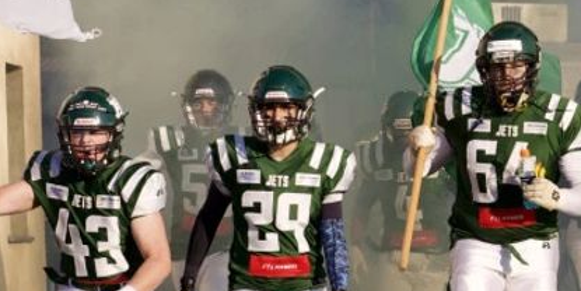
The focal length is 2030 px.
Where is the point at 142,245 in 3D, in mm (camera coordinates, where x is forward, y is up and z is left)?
(8316, -409, 607)

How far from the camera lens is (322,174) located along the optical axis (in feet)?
29.7

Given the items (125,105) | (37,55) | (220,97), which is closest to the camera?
(220,97)

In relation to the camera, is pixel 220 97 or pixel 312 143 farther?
pixel 220 97

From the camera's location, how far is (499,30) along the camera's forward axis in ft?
29.5

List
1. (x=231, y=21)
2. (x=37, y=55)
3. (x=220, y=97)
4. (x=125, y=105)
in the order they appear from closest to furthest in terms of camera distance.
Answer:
(x=220, y=97) < (x=37, y=55) < (x=125, y=105) < (x=231, y=21)

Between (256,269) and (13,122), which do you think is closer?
(256,269)

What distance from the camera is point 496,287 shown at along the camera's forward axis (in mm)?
9029

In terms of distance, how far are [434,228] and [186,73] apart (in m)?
11.7

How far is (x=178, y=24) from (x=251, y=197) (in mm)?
15245

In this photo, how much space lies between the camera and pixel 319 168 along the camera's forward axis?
905cm

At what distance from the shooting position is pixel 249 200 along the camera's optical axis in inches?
356

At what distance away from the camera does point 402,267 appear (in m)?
9.06

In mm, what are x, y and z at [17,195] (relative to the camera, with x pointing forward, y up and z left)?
(8536, -209, 1145)

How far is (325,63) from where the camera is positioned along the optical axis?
29015mm

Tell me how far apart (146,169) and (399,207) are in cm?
379

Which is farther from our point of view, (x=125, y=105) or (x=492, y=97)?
(x=125, y=105)

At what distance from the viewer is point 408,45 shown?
107 feet

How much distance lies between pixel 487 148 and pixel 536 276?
0.61m

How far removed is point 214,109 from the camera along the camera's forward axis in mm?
11627

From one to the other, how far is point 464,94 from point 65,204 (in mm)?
1955

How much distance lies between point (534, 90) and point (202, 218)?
5.27ft

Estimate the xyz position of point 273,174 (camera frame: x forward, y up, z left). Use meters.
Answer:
(9.01, -0.13, 0.07)
